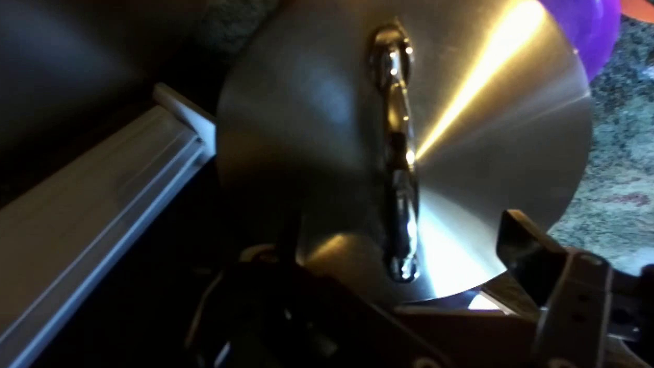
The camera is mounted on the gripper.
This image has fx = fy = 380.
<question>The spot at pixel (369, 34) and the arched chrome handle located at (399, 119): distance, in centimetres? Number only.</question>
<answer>3.7</answer>
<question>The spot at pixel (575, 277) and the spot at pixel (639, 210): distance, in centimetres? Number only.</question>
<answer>61.2</answer>
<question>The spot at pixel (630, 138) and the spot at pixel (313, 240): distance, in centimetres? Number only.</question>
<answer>52.5</answer>
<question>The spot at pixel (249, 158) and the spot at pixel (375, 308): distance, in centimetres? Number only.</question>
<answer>11.8</answer>
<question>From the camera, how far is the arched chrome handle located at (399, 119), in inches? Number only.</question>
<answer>6.3</answer>
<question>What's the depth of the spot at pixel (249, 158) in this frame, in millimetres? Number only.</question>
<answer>187</answer>
